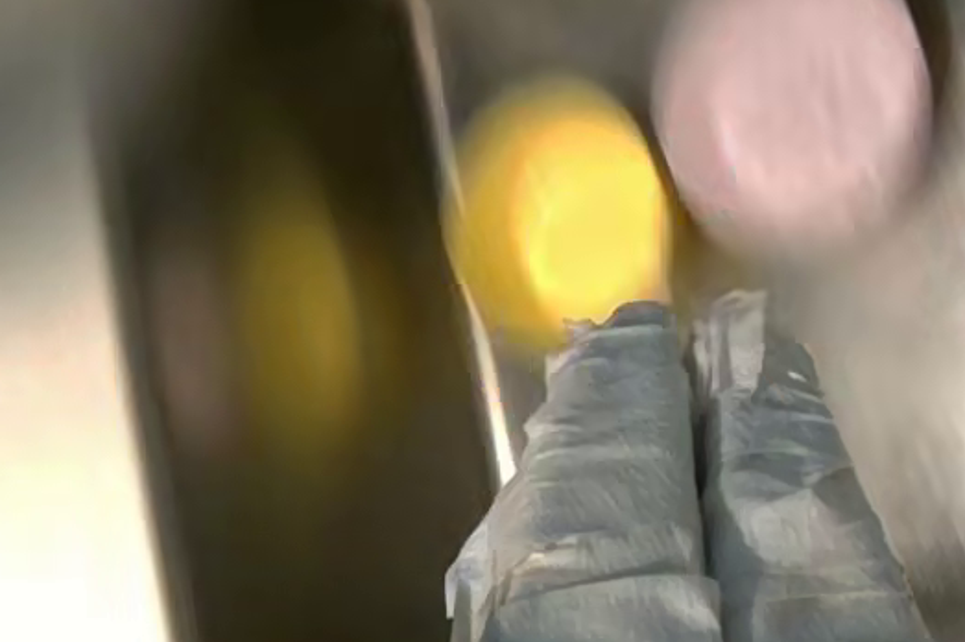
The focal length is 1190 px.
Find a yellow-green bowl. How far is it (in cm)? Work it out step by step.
Position in the image: (559, 211)
Endpoints: (452, 257), (654, 163)
Size in pixels = sqrt((654 - 452)^2 + (257 - 163)^2) = 223 px
Physical size: about 11.5 cm
Distance = focal length * physical size / size in pixels = 1190 * 11.5 / 223 = 61.4 cm
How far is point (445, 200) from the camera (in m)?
0.64
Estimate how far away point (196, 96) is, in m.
0.55
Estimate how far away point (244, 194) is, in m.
0.56
